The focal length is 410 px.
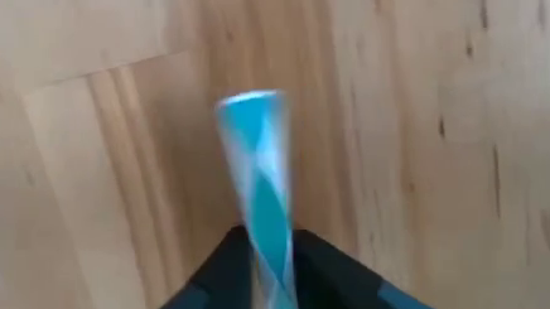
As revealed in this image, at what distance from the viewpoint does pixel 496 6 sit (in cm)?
9.3

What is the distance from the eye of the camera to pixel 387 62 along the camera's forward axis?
0.305ft

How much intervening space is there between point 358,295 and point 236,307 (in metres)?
0.021

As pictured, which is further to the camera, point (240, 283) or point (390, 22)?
point (390, 22)

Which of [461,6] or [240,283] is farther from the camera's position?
[461,6]

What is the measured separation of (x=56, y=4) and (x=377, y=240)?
90mm

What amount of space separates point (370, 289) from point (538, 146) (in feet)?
0.195

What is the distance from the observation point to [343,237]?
0.101m

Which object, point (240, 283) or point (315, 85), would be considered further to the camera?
point (315, 85)

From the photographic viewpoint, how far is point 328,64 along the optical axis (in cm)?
9.2

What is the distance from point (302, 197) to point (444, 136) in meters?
0.036

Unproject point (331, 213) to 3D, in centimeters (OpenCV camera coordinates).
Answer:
(1.3, 1.4, 9.9)

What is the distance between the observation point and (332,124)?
9.5cm

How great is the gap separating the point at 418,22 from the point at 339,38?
17mm

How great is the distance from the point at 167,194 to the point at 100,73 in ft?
0.101

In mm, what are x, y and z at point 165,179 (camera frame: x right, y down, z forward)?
(-26, 6, 94)

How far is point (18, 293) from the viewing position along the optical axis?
96 millimetres

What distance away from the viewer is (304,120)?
94 mm

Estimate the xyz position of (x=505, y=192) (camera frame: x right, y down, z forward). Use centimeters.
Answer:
(5.5, 0.9, 10.2)

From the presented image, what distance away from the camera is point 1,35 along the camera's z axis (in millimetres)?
84

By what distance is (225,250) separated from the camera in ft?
0.282
